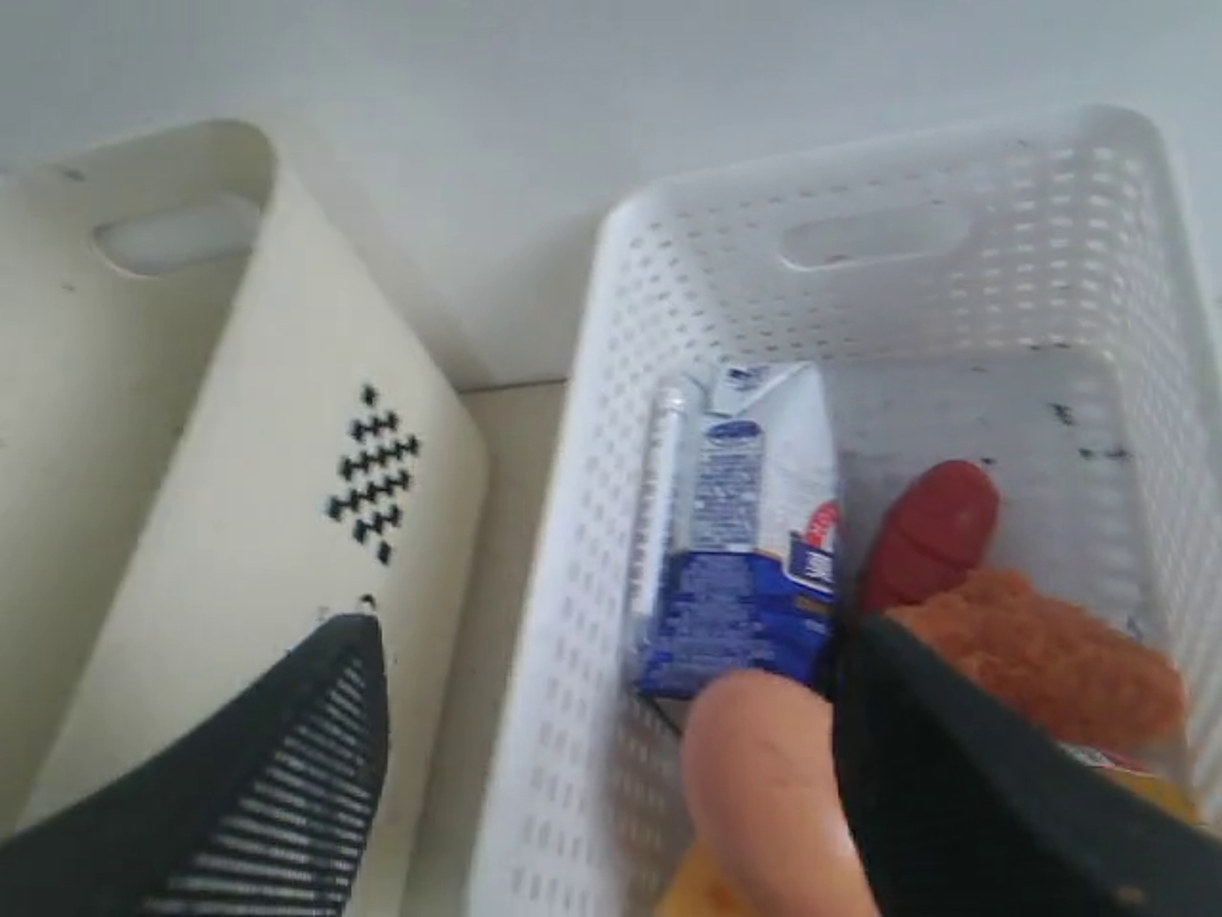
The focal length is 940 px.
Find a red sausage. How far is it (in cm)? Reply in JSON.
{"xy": [927, 537], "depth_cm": 25.6}
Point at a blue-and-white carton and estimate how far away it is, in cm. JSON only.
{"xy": [736, 554], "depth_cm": 24.8}
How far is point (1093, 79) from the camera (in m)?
0.235
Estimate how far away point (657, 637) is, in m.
0.244
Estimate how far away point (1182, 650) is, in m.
0.231
